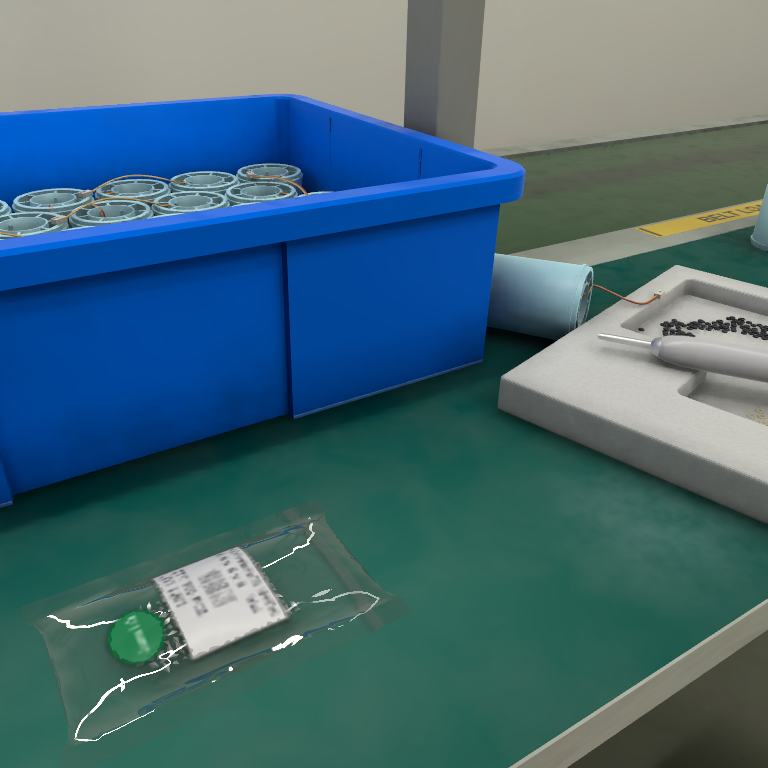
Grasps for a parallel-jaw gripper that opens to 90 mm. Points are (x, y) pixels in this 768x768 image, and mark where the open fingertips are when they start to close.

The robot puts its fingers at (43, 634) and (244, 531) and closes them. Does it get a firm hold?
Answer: No

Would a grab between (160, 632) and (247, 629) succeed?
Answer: No

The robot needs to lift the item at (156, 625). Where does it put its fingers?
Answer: [[76, 655], [307, 601]]

